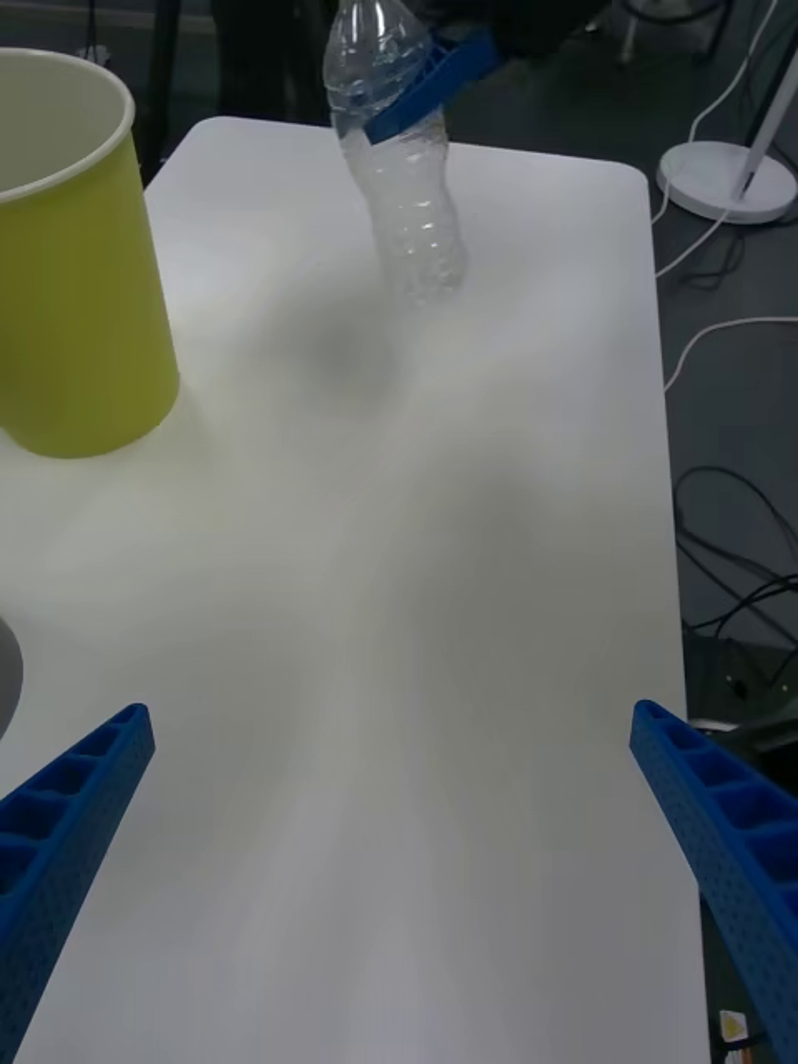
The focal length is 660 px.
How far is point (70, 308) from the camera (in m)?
0.432
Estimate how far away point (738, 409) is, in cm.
170.9
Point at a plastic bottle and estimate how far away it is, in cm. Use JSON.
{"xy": [409, 201], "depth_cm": 41.0}
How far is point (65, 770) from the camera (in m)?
0.139
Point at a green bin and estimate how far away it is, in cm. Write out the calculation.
Position in the image: (77, 316)
Edge pixels: (89, 64), (89, 458)
Size in the image = 458 − 64 = 394 px
Physical size ≈ 27.8 cm
Distance = focal length × physical size ÷ size in the image = 660 × 27.8 ÷ 394 = 46.6 cm
